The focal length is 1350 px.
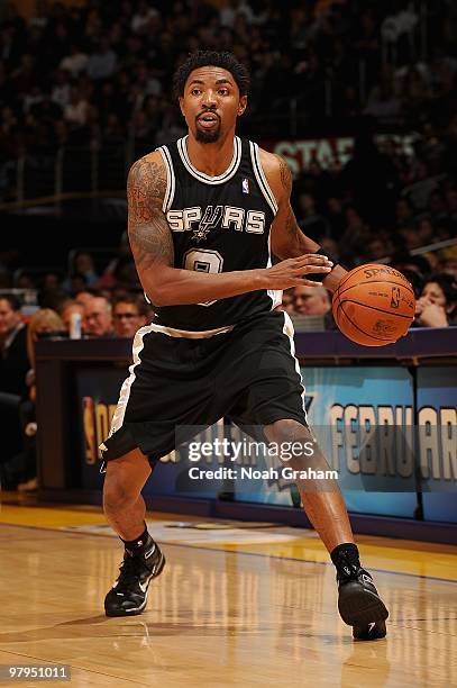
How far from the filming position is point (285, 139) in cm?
1725

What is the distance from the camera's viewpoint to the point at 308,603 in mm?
6004

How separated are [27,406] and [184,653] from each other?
6.54m

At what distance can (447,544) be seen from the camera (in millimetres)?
7848

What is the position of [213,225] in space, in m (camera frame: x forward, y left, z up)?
(5.47, 0.06, 0.48)

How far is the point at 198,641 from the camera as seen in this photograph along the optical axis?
17.0ft

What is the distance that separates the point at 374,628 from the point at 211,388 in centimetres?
115

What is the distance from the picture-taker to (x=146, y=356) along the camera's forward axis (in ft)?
18.4

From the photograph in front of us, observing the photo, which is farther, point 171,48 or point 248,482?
point 171,48

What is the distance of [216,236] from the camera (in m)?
5.48

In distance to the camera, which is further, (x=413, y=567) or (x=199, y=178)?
(x=413, y=567)

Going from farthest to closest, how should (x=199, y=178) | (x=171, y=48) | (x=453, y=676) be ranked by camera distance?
(x=171, y=48) → (x=199, y=178) → (x=453, y=676)

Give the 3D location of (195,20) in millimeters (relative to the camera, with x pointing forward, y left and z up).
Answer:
(21312, 514, 5093)

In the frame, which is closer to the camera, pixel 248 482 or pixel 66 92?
pixel 248 482

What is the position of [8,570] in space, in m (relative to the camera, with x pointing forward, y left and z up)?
(7.05, 1.15, -1.18)

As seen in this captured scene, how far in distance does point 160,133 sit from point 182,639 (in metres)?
14.8

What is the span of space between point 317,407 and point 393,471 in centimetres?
79

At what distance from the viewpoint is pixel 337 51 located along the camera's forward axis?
18.2m

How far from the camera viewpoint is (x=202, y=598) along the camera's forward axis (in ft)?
20.3

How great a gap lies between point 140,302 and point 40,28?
13891 mm

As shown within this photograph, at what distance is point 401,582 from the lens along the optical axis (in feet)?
21.6

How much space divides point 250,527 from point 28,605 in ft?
9.74

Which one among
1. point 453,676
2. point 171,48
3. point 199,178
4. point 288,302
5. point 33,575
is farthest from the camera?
point 171,48
